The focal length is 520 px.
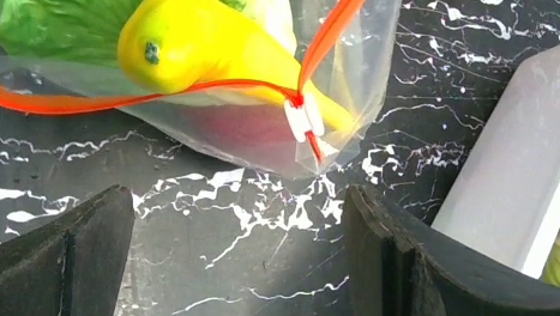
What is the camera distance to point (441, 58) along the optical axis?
51.9 cm

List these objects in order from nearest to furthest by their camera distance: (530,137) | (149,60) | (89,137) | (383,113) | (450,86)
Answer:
(149,60), (89,137), (530,137), (383,113), (450,86)

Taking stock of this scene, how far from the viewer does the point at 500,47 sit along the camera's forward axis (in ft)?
1.844

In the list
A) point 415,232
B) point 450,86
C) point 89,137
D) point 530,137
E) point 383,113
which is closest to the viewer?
point 415,232

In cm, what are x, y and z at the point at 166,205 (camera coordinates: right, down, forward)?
(-8.2, 3.4, 37.3)

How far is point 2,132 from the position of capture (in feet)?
1.075

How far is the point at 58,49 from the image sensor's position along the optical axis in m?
0.205

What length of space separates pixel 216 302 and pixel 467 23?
1.247ft

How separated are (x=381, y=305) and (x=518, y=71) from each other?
510mm

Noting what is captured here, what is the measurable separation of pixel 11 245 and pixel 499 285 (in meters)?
0.085

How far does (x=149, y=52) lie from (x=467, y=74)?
1.466ft

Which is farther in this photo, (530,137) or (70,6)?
(530,137)

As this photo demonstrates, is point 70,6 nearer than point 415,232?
No

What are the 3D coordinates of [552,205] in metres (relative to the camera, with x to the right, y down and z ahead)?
(0.181, 0.031, 0.351)

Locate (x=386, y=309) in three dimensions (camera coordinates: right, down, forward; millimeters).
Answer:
(21, 30, 104)

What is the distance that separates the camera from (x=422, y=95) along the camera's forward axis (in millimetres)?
501

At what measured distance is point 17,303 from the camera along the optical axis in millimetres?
77

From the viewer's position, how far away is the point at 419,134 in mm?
493

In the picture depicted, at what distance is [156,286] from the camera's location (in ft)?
1.195

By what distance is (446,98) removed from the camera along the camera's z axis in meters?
0.515

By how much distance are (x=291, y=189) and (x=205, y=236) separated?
0.267ft

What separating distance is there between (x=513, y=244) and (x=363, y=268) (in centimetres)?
27.9
